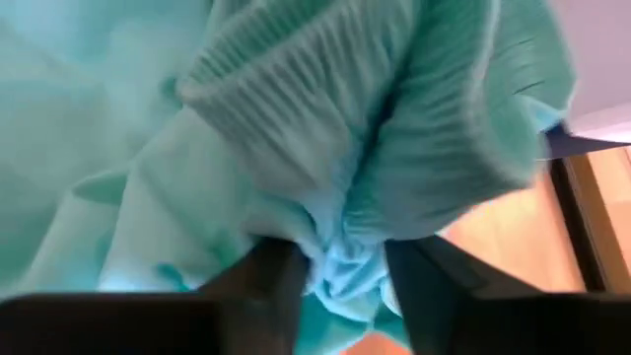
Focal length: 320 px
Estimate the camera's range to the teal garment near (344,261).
9.2 cm
